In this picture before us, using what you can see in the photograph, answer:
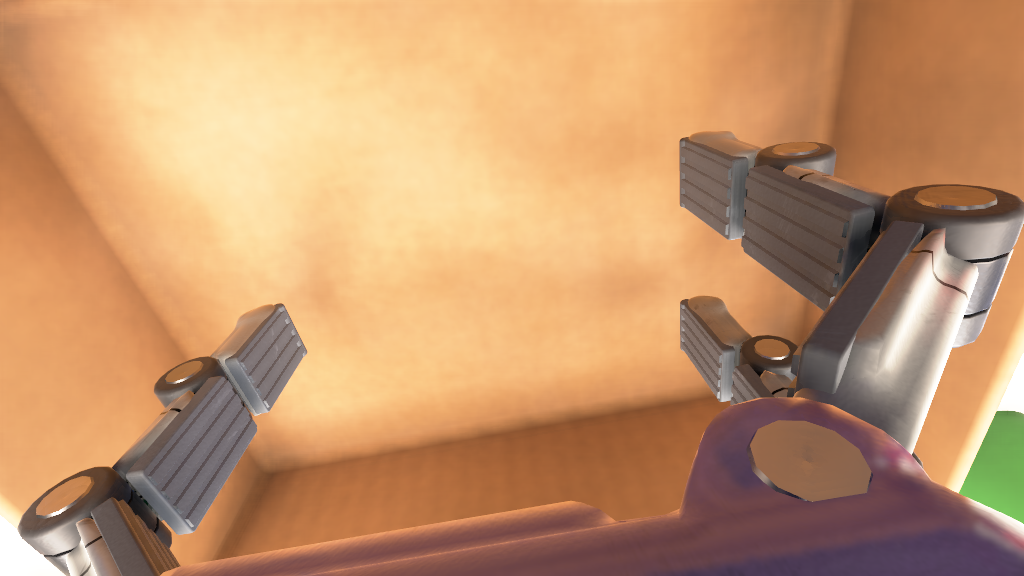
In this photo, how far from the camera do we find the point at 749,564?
0.026 metres

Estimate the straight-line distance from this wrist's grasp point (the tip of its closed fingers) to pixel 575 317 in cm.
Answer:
5.3

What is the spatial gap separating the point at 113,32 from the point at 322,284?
0.309 ft

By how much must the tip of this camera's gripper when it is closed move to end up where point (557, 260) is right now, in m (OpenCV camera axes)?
(0.027, -0.012, 0.025)

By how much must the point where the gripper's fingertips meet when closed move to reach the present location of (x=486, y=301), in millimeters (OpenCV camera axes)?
(-1, 4, 32)

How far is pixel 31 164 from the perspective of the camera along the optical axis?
0.441 feet

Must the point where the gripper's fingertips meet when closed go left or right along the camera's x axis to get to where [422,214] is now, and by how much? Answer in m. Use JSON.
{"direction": "left", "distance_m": 0.023}

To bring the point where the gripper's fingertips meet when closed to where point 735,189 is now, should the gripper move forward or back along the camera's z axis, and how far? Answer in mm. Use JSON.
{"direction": "back", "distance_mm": 43}

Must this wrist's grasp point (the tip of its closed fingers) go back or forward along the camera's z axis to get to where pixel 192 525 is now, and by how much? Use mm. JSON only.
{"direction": "back", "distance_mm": 51}

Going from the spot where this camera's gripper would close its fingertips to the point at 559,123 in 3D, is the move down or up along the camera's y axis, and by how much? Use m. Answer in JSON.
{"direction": "up", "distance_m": 0.056}

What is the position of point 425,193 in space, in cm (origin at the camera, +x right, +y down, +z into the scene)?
(-3.0, -3.3, 15.6)

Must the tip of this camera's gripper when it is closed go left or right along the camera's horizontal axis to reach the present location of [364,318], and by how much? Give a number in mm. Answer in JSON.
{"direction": "left", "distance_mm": 50}

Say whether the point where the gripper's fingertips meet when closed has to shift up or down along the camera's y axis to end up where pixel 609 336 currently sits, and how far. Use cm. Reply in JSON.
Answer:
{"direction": "down", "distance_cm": 2.0}

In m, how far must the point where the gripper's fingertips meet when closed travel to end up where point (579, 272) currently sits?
0.046

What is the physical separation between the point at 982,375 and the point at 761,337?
2.03 inches

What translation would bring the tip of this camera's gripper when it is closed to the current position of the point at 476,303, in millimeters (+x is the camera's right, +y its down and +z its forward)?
(-5, 5, 32)

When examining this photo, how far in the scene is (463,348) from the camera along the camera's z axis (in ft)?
0.619

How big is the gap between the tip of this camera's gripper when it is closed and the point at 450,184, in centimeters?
4.0

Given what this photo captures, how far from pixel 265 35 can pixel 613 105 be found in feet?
0.354

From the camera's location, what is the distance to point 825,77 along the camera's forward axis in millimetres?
144
